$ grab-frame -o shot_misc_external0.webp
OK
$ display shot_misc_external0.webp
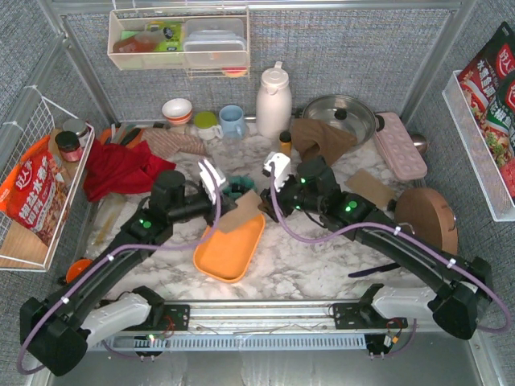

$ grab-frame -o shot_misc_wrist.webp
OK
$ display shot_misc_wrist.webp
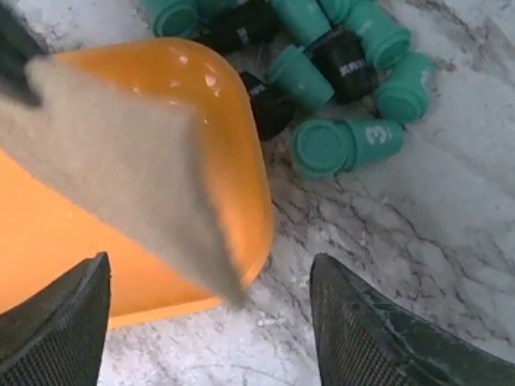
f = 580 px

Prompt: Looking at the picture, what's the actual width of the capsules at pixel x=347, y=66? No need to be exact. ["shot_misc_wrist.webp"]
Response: 0.03 metres.

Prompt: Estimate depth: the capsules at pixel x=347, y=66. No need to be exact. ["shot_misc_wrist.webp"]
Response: 0.38 metres.

